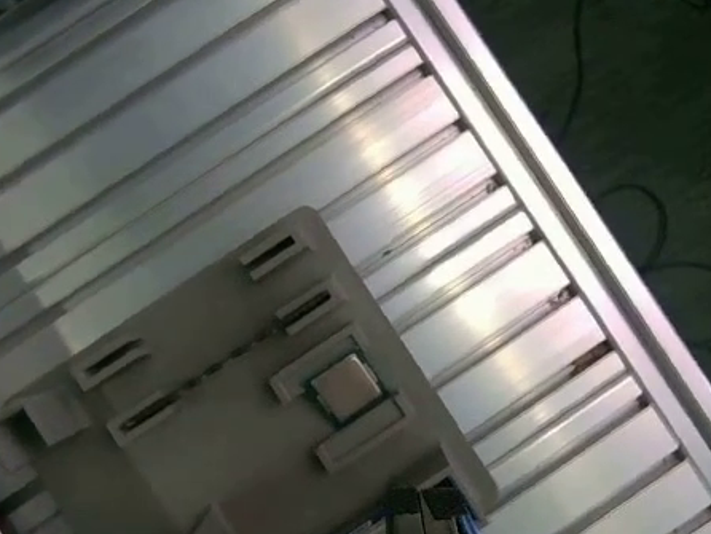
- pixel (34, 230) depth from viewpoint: 0.378 m.
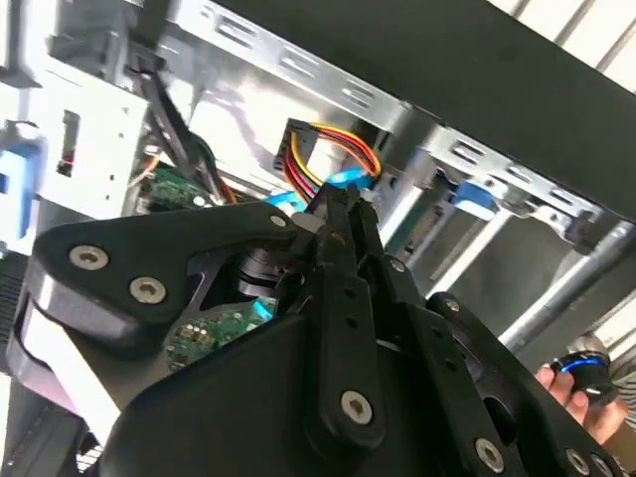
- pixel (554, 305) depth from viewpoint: 0.184 m.
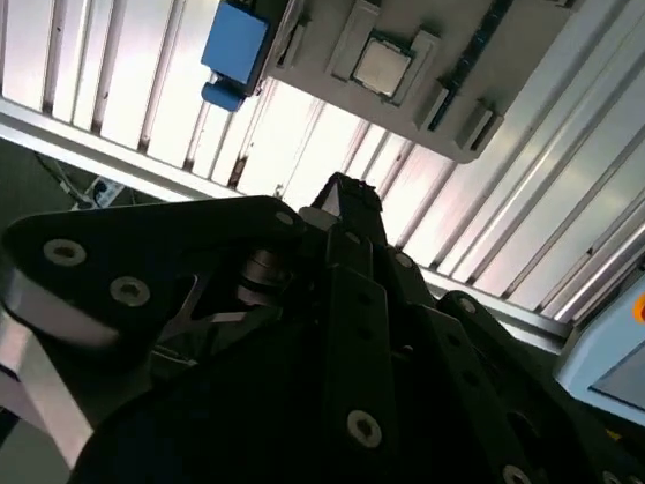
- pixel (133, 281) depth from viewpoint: 0.075 m.
